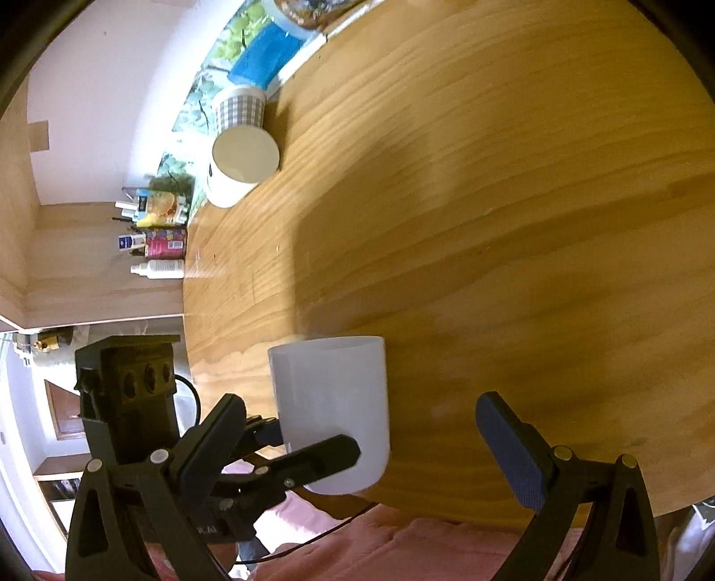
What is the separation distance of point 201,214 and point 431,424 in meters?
0.511

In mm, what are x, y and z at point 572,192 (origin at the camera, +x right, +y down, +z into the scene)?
(97, -56, 90)

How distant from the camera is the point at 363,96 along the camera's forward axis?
6.49 inches

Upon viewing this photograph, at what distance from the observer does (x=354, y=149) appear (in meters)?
0.175

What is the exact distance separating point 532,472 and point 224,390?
16.40 inches

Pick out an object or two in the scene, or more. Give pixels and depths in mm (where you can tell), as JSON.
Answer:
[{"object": "white cup", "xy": [241, 170], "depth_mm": 215}, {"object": "checked cup", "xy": [239, 108], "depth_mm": 223}, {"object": "blue pack", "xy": [264, 58]}]

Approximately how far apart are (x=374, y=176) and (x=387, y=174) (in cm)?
1.0

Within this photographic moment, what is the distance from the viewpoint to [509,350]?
119 mm

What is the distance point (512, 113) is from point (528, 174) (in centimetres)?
3.9

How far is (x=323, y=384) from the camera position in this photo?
123 mm

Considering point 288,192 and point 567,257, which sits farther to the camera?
point 288,192

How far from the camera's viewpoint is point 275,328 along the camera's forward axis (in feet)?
0.831

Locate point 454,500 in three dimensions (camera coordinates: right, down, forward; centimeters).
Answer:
(5.8, 11.7, 13.9)

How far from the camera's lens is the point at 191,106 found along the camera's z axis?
0.957ft

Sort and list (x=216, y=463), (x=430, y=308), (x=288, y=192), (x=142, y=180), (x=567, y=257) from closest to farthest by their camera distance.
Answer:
(x=216, y=463), (x=567, y=257), (x=430, y=308), (x=288, y=192), (x=142, y=180)

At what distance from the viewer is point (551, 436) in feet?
0.338

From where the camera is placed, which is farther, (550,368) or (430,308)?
(430,308)

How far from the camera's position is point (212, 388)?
423mm
